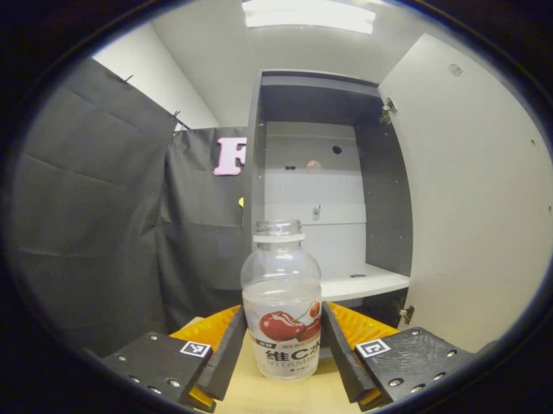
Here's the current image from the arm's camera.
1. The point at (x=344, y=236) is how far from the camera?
61.5 centimetres.
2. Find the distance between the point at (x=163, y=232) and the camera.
93.1 centimetres.
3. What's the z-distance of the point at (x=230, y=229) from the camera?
98.7 centimetres.
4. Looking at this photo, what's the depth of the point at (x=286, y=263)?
11.3 centimetres.
